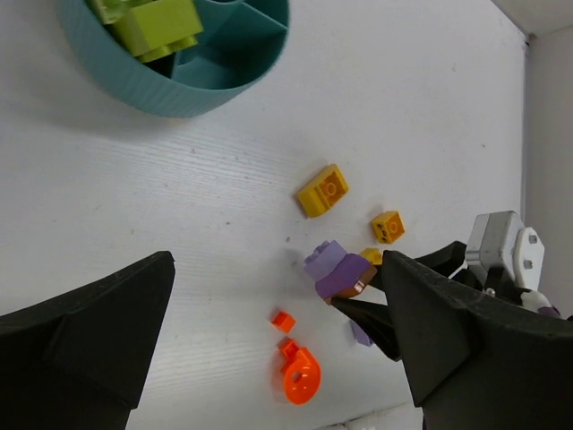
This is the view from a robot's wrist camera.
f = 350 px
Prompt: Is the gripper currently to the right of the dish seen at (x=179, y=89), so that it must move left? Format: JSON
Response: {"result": true}

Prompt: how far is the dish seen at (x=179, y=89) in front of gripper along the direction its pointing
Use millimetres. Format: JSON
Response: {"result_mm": 117}

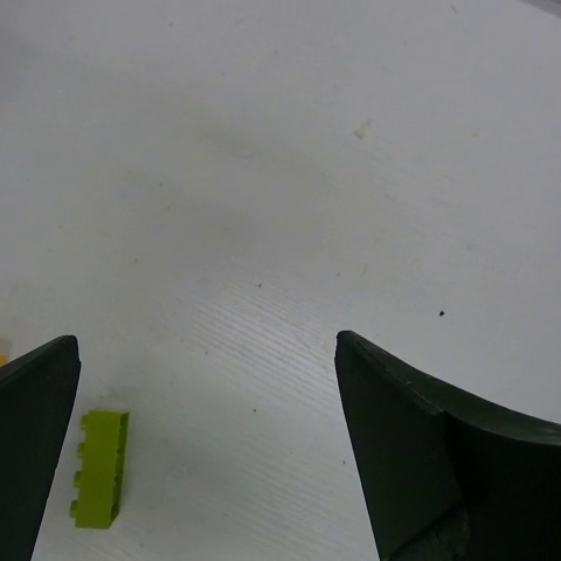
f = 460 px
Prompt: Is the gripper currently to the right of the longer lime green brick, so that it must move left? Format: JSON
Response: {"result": true}

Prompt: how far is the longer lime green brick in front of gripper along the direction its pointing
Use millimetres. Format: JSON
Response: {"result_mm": 7}

